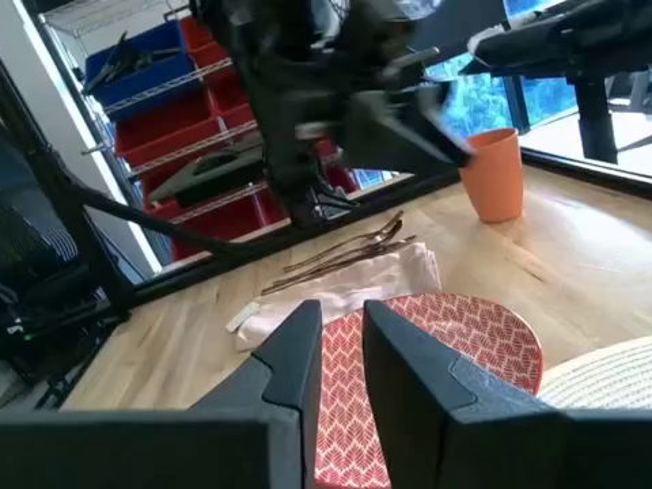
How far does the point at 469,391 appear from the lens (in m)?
0.06

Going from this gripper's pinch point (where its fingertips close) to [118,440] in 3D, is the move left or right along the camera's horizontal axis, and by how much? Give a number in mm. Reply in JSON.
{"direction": "left", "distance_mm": 21}

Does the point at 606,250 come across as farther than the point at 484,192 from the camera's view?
No

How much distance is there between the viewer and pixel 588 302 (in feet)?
1.19

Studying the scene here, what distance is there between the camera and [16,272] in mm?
2087

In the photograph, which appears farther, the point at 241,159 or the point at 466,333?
the point at 241,159

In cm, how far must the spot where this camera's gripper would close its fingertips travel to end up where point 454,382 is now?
4.5

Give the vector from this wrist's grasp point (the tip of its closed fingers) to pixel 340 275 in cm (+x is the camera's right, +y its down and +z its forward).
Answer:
(1.2, 2.0, 45.2)

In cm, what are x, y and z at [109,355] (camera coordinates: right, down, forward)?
(-30.4, 15.5, 60.1)

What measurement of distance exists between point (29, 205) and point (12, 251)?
0.26 m

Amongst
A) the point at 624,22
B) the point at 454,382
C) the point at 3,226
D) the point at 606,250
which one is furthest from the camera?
the point at 3,226

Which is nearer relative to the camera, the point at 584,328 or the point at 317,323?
the point at 317,323

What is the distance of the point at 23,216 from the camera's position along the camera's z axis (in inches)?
83.43

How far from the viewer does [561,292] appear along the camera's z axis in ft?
1.27

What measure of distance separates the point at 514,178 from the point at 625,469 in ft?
1.81

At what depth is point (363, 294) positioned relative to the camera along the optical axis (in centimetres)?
50.8

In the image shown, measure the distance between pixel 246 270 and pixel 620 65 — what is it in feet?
3.12

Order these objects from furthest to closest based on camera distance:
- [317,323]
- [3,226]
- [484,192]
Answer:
[3,226], [484,192], [317,323]

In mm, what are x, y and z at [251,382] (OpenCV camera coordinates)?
(-11, 21, 65)

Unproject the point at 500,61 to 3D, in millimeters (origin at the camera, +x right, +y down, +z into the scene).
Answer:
(515, -540, 1324)

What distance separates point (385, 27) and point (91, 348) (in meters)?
0.59

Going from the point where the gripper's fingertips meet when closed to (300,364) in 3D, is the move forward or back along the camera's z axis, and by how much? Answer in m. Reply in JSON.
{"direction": "back", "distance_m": 0.039}

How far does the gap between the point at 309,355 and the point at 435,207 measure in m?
0.64

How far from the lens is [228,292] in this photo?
65.7cm

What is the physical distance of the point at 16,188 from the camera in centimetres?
221.9

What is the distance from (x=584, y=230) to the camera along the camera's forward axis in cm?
46.7

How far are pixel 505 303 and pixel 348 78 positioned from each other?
9.41 inches
